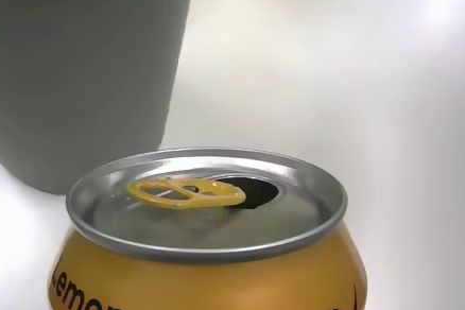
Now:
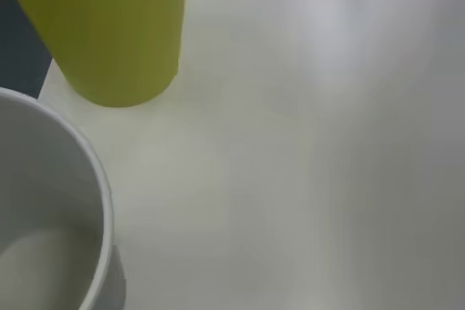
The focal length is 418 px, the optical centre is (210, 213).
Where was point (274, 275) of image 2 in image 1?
[337, 174]
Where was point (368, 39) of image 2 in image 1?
out of view
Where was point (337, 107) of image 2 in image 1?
[444, 36]
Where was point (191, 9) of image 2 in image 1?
out of view
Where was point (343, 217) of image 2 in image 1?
[430, 141]
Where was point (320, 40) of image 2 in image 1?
out of view
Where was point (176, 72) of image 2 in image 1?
out of view
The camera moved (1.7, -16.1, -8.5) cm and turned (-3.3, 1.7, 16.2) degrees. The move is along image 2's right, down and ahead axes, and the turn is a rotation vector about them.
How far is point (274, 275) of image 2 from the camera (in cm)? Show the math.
Same point in image 1: (337, 174)
Lens distortion: small
With the camera's turn undone = (337, 174) rotated by (3.3, -1.7, -16.2) degrees = (306, 118)
Parallax in y = 118 - 275 = -157 px
Pixels from centre = 118 - 213 = -95 px
Depth = (focal length * move down - pixels from centre * move ahead) / parallax = (418 * (-16.1) - (-95) * (-8.5)) / (-157) = (-6729.8 - 807.5) / (-157) = -7537.3 / (-157) = 48.0 cm
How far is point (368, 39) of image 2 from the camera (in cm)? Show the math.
Same point in image 1: out of view, so can't triangulate
Depth by eye ≈ 61.1 cm
